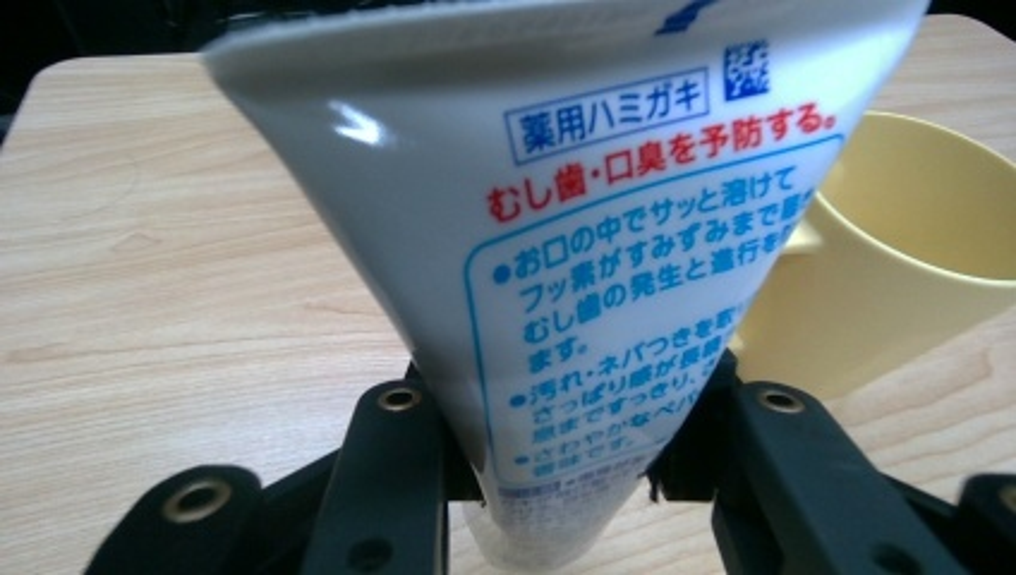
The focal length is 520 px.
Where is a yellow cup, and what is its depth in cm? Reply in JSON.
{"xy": [894, 274], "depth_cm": 15.7}
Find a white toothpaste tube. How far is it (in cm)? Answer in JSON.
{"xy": [559, 159], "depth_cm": 4.4}
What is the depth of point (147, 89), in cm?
32.8
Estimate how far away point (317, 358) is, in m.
0.226
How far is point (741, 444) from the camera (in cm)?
7.0
